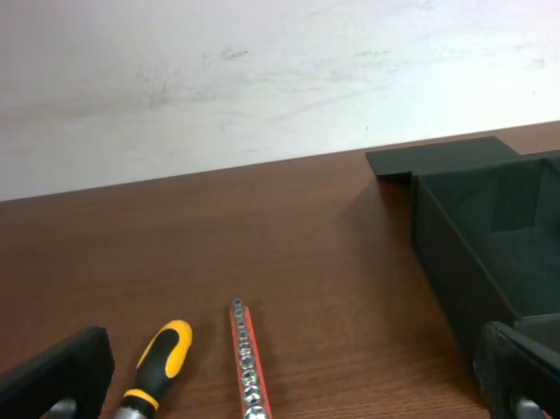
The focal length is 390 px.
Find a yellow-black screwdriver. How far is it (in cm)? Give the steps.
Pixel: (159, 368)
Endpoints: (137, 364), (172, 382)
Size in the image = √((172 − 137)² + (382 − 364)²) = 39 px
Physical size ≈ 2.8 cm
Distance from the camera = focal length × physical size ÷ size in the image = 390 × 2.8 ÷ 39 = 28.0 cm
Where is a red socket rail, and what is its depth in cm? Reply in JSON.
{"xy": [247, 374], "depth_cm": 26.1}
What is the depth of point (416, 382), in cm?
25.9
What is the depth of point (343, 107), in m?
0.594
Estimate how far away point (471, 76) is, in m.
0.584
